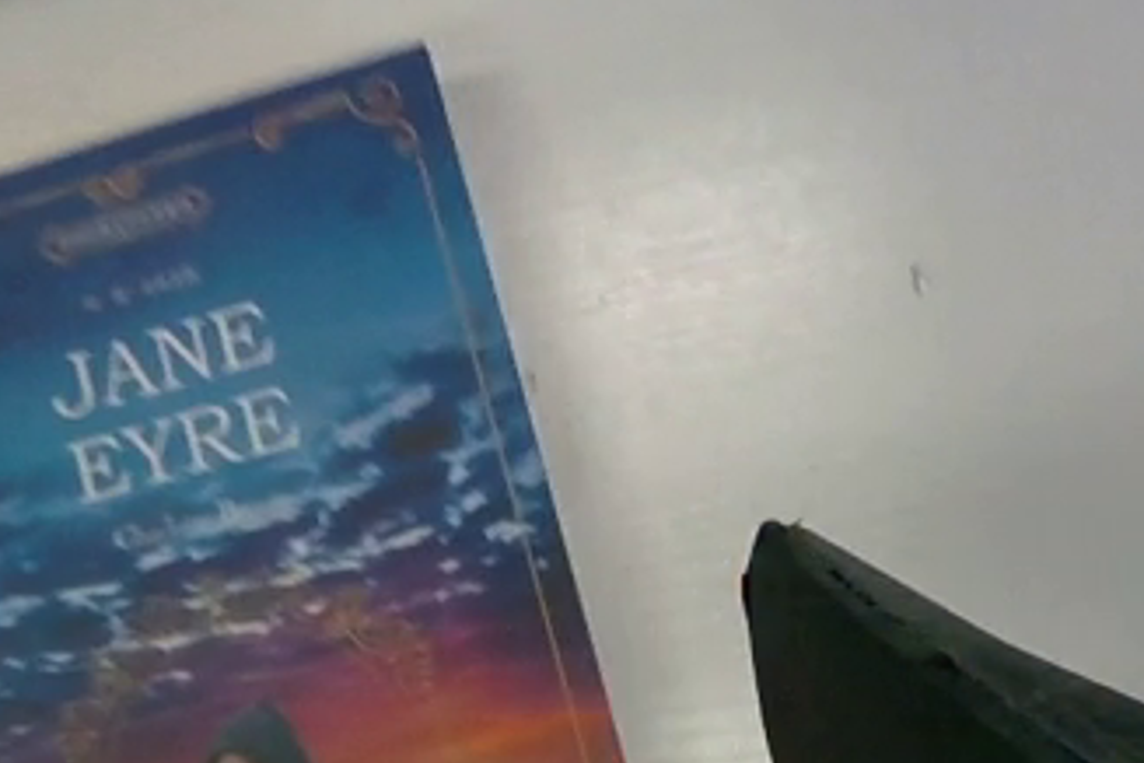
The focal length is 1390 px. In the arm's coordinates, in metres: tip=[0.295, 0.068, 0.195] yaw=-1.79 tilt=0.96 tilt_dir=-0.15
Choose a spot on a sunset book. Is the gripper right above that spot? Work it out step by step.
Sunset book: at (285, 747)
Going straight down, the gripper lands at: (441, 536)
Error right in the picture ≈ -0.034 m
Error up in the picture ≈ -0.044 m
Picture right, in the arm's axes = (cos(yaw), sin(yaw)) = (cos(-1.79), sin(-1.79)) = (-0.217, -0.976)
Picture up, in the arm's axes = (-sin(yaw), cos(yaw)) = (0.976, -0.217)
Move = error right × picture right + error up × picture up = -0.034 × (-0.217, -0.976) + (-0.044) × (0.976, -0.217) = (-0.036, 0.043) m
Target = tip + move = (0.295, 0.068) + (-0.036, 0.043) = (0.259, 0.111) m
Length of the move = √((-0.036)² + 0.043²) = 0.056 m
Lined up (within 0.02 m)? 0.056 ≥ 0.02, so no
